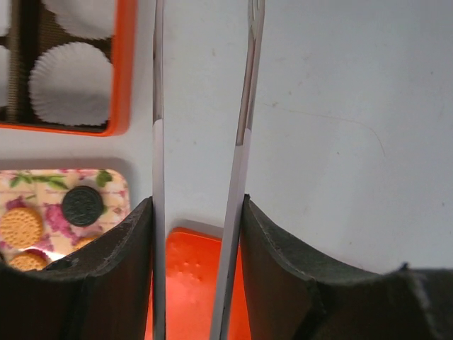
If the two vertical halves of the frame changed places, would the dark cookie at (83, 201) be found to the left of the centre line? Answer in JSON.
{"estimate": "no"}
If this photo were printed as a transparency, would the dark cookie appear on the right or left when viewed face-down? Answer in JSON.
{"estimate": "right"}
